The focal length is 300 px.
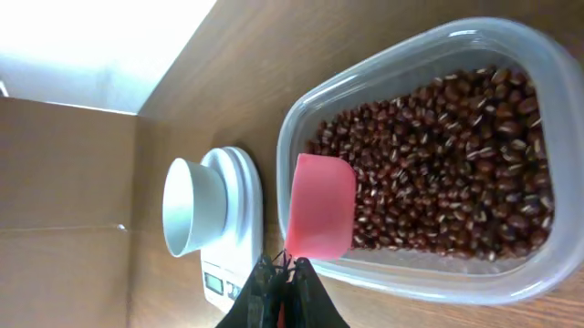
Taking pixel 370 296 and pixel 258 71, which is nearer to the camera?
pixel 370 296

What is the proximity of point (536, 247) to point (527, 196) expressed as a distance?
2.1 centimetres

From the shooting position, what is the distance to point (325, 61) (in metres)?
0.297

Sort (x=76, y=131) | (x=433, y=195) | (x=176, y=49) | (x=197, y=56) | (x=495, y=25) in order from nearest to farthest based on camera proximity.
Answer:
1. (x=495, y=25)
2. (x=433, y=195)
3. (x=197, y=56)
4. (x=176, y=49)
5. (x=76, y=131)

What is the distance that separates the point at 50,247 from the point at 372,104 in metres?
1.119

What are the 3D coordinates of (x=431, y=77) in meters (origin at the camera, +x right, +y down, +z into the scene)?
(0.073, -0.044, 0.151)

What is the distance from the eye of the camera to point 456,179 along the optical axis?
147 mm

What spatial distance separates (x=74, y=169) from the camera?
0.983 metres

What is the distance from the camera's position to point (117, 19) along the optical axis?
594 millimetres

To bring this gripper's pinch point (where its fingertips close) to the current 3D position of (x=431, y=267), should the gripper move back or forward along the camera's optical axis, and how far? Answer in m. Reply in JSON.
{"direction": "forward", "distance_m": 0.049}

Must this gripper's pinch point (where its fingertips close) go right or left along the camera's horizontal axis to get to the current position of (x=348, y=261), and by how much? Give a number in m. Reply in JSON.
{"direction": "right", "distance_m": 0.034}

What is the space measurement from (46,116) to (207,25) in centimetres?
75.8

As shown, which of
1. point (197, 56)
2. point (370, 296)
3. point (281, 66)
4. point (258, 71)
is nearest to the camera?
point (370, 296)

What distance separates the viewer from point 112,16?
0.584m

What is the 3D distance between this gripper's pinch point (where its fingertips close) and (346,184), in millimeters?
40

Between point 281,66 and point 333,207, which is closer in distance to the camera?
point 333,207

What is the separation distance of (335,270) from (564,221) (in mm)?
105

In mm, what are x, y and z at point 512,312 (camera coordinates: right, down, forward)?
(121, 81, 160)

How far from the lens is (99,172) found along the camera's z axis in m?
1.022

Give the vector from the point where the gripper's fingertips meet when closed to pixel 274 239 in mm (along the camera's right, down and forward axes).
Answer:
(-17, 53, 247)

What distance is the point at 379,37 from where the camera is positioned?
244mm

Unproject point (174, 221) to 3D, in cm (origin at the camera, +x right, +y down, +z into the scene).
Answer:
(-15.7, 8.0, 40.5)

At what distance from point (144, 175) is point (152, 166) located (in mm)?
104

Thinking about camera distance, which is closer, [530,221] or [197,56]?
[530,221]

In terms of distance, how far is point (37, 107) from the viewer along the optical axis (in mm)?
959

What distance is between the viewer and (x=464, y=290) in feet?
0.383

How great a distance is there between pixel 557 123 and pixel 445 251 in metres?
0.081
